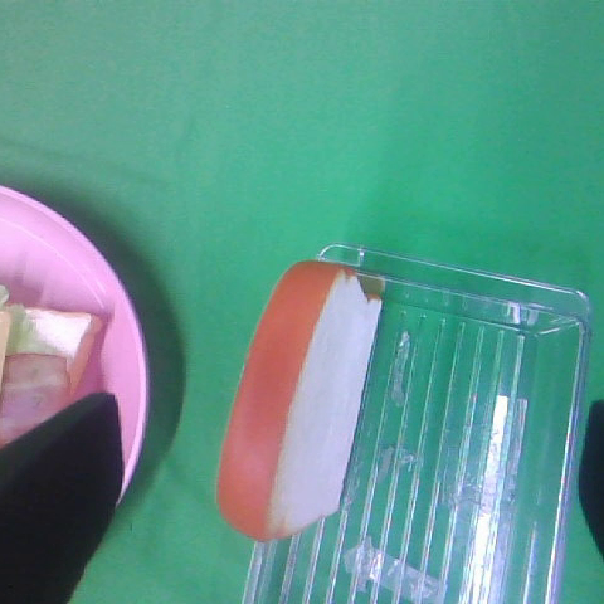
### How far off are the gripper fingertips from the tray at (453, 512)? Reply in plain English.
About 23.0 cm from the tray.

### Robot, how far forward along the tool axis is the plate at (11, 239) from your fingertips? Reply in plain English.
21.3 cm ahead.

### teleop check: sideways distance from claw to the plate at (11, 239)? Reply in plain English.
Estimate: 17.2 cm left.

